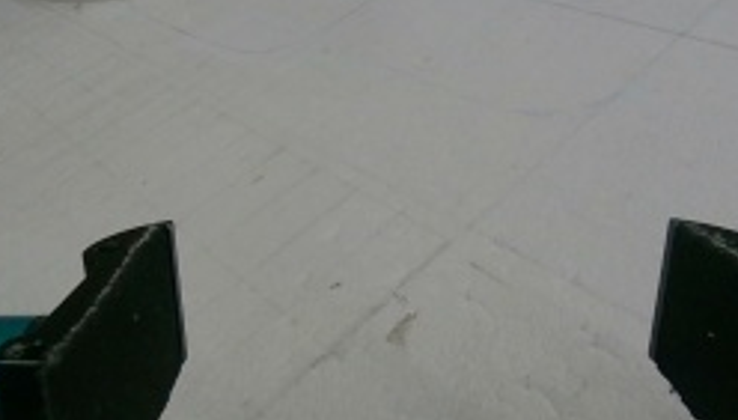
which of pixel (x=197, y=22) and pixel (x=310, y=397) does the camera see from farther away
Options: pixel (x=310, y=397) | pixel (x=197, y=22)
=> pixel (x=197, y=22)
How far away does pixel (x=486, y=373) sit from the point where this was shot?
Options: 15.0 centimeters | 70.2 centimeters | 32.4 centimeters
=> 15.0 centimeters
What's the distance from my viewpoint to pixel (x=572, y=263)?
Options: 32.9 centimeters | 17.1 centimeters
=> 17.1 centimeters
